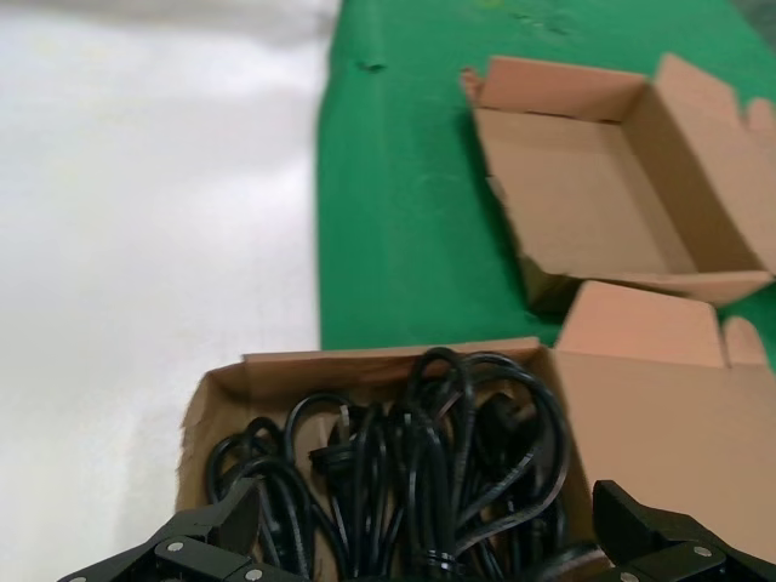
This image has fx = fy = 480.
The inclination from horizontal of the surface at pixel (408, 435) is 60 degrees.
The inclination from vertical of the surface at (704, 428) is 77 degrees.
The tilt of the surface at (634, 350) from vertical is 61 degrees.
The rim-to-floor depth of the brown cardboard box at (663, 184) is 5 cm.
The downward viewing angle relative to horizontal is 57 degrees.
